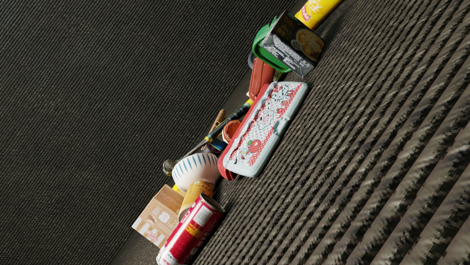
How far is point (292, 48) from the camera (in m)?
0.688
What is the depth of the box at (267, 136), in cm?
61.5
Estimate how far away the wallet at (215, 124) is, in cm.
104.7
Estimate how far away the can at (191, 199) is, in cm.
68.6
